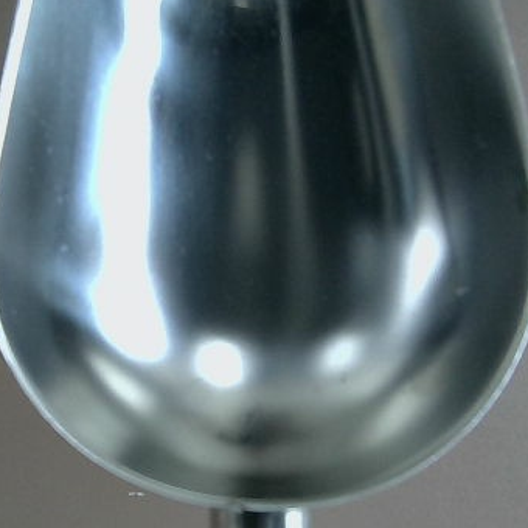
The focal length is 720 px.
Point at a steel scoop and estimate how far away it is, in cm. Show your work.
Position in the image: (261, 229)
Edge pixels: (13, 368), (511, 368)
Apparent size = 511 - 13 = 498 px
Physical size ≈ 9.0 cm
Depth = focal length × physical size / apparent size = 720 × 9.0 / 498 = 13.0 cm
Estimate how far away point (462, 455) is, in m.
0.296
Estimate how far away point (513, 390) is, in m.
0.295
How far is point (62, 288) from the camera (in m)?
0.135
